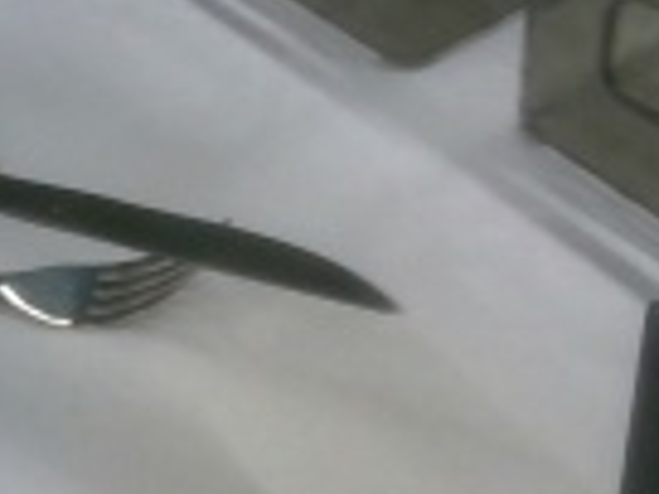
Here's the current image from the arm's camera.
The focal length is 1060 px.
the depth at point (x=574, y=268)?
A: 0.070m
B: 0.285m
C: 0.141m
B: 0.285m
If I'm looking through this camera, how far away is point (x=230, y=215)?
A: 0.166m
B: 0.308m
B: 0.308m
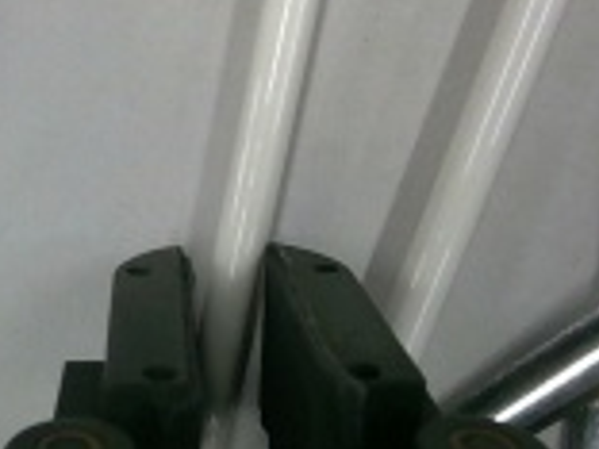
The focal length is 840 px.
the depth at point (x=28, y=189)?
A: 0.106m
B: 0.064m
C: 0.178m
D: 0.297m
A: 0.106m
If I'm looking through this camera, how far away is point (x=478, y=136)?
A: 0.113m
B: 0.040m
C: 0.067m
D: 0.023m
A: 0.113m
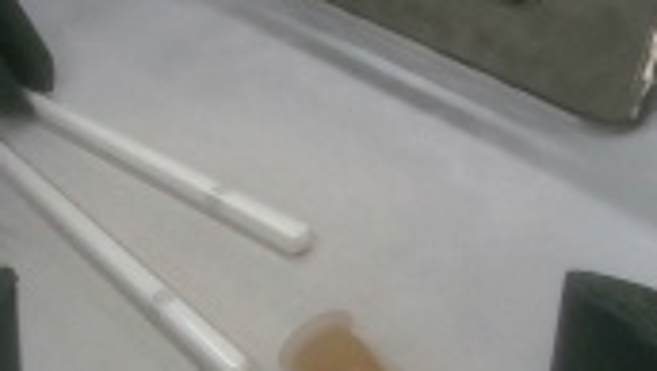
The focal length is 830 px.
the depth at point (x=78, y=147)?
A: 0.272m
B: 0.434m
A: 0.272m
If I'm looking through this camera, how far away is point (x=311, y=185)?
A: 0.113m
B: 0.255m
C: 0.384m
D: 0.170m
B: 0.255m
